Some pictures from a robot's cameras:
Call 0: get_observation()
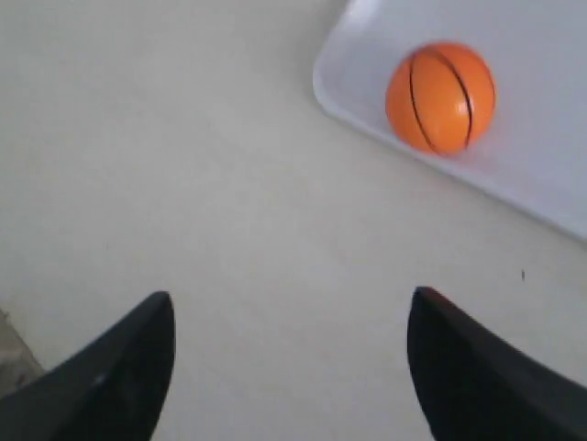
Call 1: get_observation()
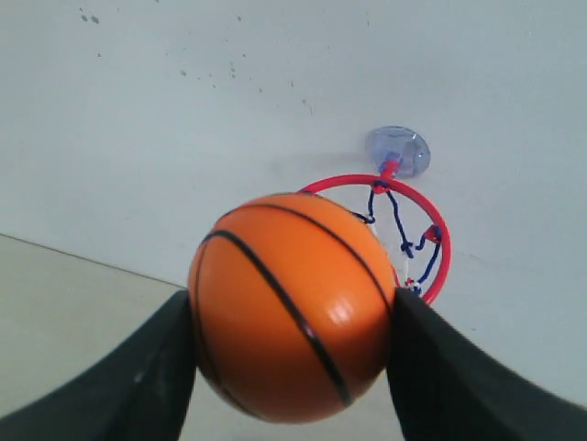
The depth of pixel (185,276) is 512 mm.
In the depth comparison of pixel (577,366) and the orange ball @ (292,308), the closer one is the orange ball @ (292,308).
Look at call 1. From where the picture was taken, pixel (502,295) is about 324 mm away.
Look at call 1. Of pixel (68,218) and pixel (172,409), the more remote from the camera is pixel (68,218).
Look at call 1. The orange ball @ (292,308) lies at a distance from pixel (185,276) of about 441 mm.
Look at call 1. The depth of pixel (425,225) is 305 mm.
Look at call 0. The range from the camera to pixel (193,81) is 399 mm.
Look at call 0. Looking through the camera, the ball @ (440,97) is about 238 mm away.
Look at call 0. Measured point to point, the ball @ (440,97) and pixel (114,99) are 324 mm apart.
